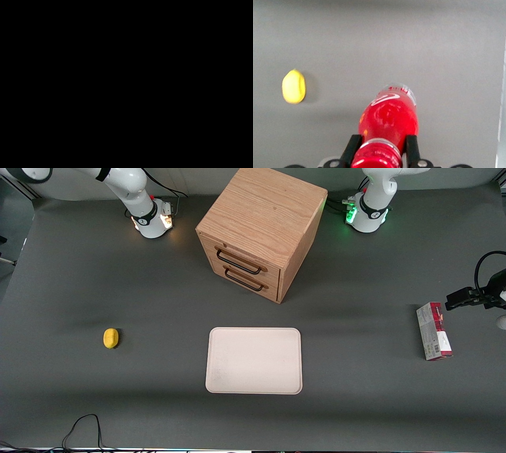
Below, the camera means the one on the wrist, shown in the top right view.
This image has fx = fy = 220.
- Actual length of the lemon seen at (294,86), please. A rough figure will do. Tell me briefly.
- close to 4 inches
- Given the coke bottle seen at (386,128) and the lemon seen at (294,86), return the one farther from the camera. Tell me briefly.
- The lemon is further.
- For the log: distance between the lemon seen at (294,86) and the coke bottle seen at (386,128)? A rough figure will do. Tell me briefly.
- My estimate is 19 inches.
